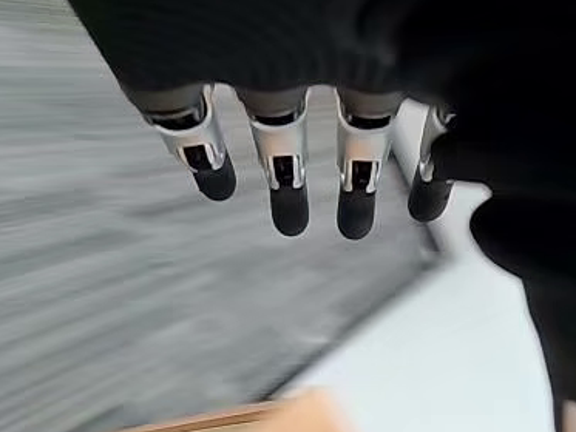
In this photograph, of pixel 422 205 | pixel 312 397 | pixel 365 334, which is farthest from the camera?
pixel 365 334

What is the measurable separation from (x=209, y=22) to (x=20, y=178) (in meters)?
0.709

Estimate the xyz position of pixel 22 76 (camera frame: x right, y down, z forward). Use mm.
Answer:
(-369, -188, 761)

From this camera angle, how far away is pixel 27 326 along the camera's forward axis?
624mm

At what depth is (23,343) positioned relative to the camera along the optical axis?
613 mm

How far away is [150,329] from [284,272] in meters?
0.311

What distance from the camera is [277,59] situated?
0.083 meters

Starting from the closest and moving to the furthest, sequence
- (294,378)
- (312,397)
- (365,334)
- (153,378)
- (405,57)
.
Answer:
(405,57) → (312,397) → (153,378) → (294,378) → (365,334)

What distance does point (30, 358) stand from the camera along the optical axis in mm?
609

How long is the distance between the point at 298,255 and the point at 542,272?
36.94 inches

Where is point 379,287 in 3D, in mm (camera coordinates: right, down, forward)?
(226, 176, 1158)

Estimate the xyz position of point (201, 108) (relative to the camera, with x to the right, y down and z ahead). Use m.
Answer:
(-0.021, -0.026, 0.130)

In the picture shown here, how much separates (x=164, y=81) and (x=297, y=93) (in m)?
0.035

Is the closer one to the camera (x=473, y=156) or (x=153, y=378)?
(x=473, y=156)

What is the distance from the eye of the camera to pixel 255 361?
0.824 meters

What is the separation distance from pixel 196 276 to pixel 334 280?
0.348 meters

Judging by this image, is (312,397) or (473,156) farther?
(312,397)

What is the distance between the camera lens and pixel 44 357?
2.032 feet

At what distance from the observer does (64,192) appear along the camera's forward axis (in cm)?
72.9

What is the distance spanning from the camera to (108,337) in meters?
0.681

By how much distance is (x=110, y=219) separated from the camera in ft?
2.488

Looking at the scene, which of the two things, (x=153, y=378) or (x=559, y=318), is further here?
(x=153, y=378)
